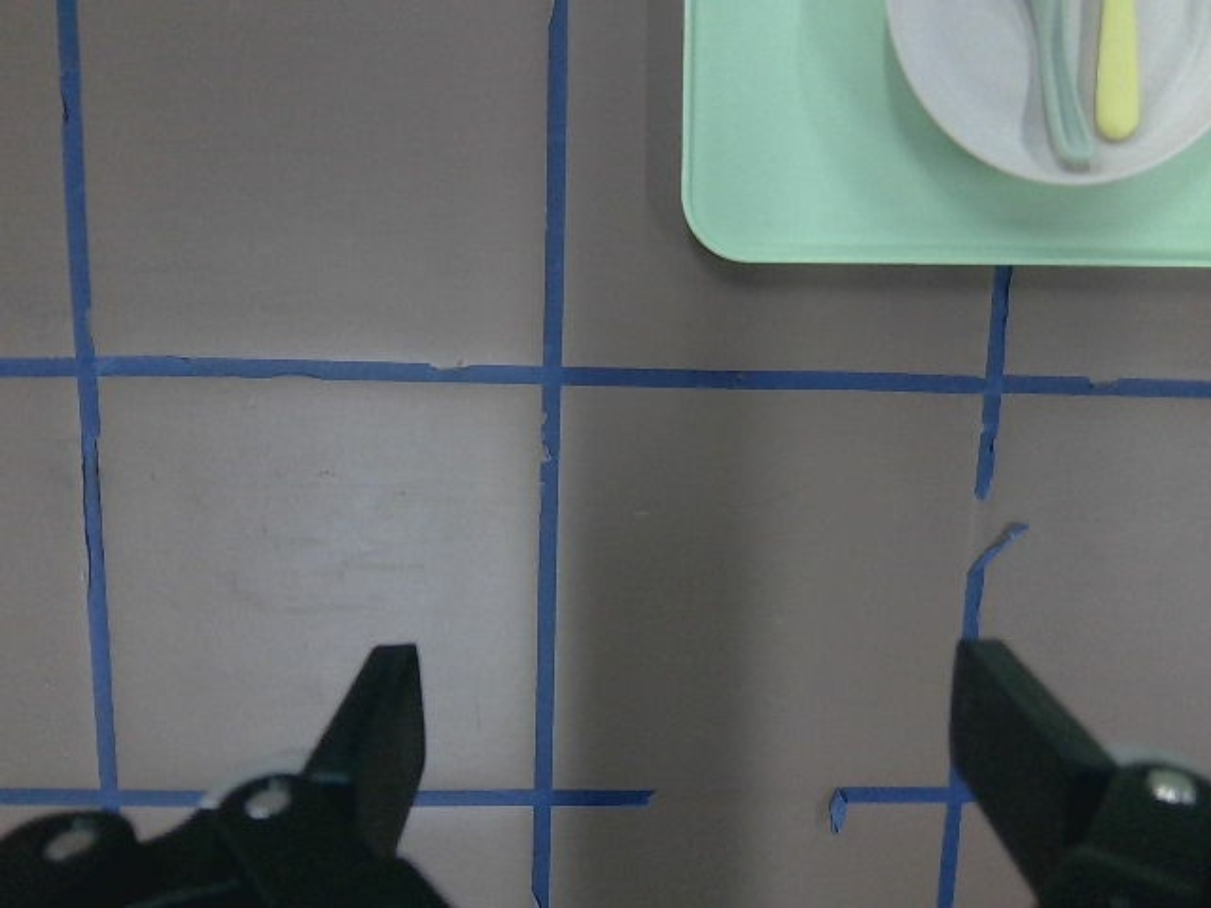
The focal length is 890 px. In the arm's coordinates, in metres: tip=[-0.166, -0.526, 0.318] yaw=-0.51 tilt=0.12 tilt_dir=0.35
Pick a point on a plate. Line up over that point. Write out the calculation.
Plate: pixel (969, 61)
Where the gripper would land: (612, 454)
Offset right in the image ≈ 0.182 m
Offset up in the image ≈ 0.197 m
Image right, in the arm's axes = (cos(yaw), sin(yaw)) = (cos(-0.51), sin(-0.51)) = (0.873, -0.488)
Image up, in the arm's axes = (-sin(yaw), cos(yaw)) = (0.488, 0.873)
Move = offset right × image right + offset up × image up = 0.182 × (0.873, -0.488) + 0.197 × (0.488, 0.873) = (0.255, 0.083) m
New position = tip + move = (-0.166, -0.526) + (0.255, 0.083) = (0.089, -0.443) m
Length of the move = √(0.255² + 0.083²) = 0.268 m
Lined up before the move (within 0.02 m)? 0.268 ≥ 0.02, so no
